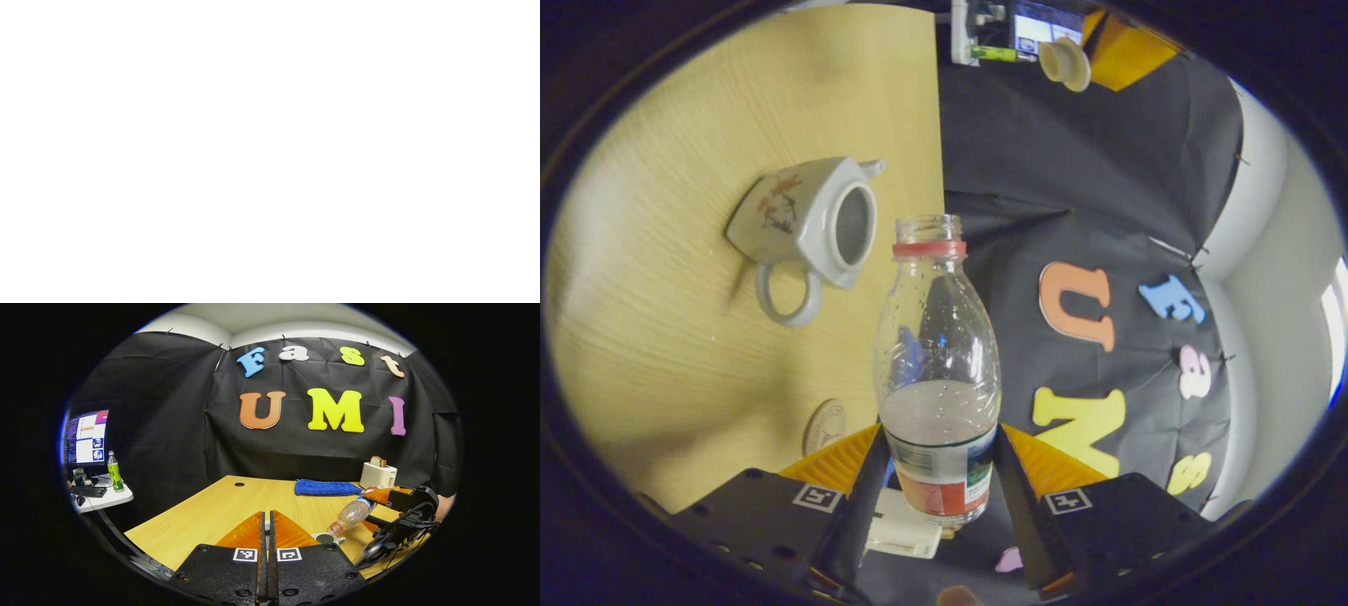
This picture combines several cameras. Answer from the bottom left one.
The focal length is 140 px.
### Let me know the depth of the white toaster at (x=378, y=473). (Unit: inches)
That's 18.5 in.

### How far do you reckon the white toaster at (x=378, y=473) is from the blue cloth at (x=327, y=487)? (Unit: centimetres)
approx 26.6 cm

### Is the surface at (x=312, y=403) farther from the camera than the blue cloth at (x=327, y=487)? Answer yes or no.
yes

